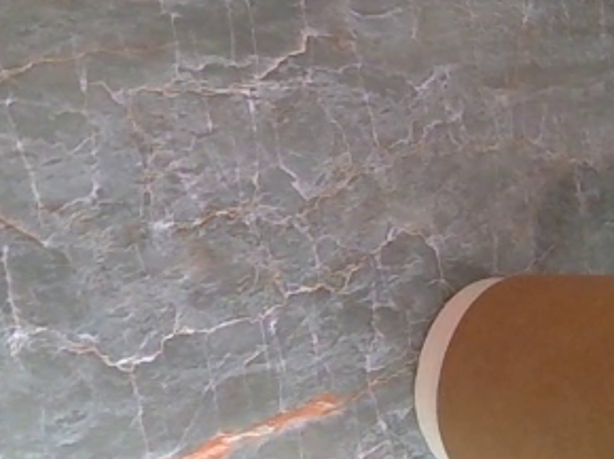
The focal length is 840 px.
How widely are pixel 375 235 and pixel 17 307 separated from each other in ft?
0.319

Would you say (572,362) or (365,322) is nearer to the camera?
(572,362)

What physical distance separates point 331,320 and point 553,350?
57mm

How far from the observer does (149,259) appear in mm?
189

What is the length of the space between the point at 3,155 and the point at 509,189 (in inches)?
6.04

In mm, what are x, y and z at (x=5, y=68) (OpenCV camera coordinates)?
(-61, -33, 167)

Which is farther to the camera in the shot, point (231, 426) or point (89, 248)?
point (231, 426)

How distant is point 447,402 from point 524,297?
3.5 centimetres

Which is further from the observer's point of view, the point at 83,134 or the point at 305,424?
the point at 305,424

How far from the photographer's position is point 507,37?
0.253m

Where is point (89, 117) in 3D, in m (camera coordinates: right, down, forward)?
(-0.047, -0.024, 0.178)

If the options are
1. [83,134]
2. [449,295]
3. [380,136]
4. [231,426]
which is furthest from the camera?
[449,295]

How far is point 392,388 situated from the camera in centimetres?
23.6

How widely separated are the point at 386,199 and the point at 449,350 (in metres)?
0.045

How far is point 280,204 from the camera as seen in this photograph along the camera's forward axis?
20.9 cm

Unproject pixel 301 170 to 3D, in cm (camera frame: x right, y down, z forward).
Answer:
(-0.1, -1.5, 21.2)

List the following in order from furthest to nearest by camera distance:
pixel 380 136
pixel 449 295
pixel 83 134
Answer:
pixel 449 295, pixel 380 136, pixel 83 134

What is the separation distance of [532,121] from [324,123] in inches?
3.23

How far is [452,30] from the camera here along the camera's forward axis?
0.239 m

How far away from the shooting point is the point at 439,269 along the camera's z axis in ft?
0.797

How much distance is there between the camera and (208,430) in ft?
0.662

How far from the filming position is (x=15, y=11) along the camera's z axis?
6.58 inches

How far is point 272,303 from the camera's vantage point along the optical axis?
21.0 centimetres
